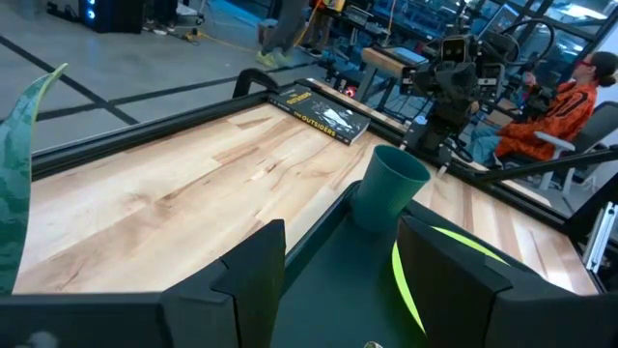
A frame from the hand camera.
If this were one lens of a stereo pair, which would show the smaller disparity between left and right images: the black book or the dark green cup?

The black book.

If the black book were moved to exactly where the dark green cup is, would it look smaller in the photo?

No.

